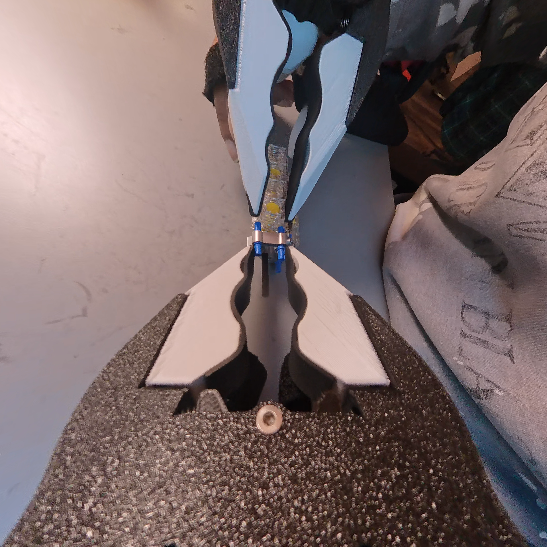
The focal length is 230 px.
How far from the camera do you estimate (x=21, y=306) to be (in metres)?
0.116

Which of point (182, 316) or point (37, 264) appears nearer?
point (182, 316)

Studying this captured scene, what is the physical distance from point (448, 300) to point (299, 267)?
13.7 cm

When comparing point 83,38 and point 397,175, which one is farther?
point 397,175

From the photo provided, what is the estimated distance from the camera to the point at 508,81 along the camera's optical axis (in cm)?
105.3

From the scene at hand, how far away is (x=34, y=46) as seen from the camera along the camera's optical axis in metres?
0.164

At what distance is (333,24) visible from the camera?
125mm

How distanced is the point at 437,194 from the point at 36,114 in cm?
32.5

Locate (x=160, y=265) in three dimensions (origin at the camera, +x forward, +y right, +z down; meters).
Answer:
(0.150, -0.074, -0.005)

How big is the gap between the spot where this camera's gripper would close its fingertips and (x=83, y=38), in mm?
232

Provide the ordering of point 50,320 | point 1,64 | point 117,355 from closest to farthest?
point 117,355 → point 50,320 → point 1,64

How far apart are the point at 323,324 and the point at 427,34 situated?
12.93 inches

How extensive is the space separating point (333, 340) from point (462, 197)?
0.673ft

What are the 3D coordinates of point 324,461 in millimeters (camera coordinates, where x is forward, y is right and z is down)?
(46, 10, 37)

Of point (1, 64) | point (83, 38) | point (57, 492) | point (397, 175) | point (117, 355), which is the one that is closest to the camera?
point (57, 492)

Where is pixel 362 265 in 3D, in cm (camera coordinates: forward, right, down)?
(22.7, 8.8, -0.8)

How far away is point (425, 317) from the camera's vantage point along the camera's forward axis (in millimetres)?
183

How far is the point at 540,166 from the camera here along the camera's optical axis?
14.6 centimetres

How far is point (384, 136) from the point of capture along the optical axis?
312 millimetres

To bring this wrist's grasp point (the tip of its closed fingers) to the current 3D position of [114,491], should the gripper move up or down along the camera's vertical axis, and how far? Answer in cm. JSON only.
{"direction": "down", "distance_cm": 5.4}

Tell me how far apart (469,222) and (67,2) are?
1.216 feet

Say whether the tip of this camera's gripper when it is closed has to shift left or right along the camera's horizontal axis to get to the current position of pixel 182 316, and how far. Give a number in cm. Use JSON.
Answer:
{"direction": "left", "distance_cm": 3.4}

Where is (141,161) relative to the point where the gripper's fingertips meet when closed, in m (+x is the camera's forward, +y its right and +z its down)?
(0.016, -0.097, -0.068)

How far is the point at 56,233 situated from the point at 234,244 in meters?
0.106

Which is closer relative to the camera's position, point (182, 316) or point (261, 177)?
point (182, 316)

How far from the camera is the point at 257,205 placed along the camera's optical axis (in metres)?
0.142

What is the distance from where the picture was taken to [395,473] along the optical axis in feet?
0.145
